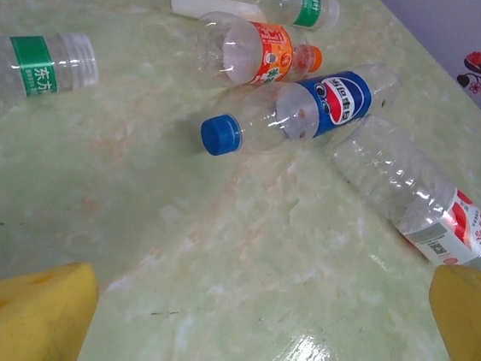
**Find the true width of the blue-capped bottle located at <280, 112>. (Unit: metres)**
about 0.052 meters

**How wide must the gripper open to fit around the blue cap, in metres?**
about 0.032 meters

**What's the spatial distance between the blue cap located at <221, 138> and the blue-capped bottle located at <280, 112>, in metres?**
about 0.056 meters

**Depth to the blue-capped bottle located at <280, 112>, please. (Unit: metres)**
about 0.276 meters

